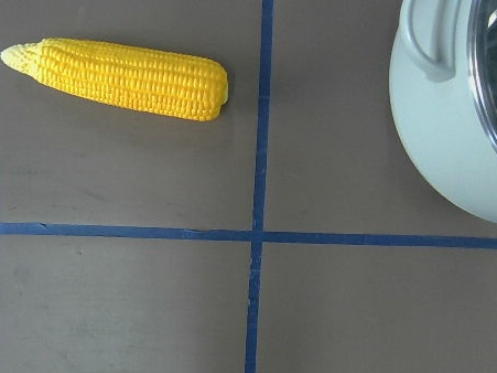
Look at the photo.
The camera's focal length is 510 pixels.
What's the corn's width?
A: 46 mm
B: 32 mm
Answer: A
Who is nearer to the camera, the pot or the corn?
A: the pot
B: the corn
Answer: A
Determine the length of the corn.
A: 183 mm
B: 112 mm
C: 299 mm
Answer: A
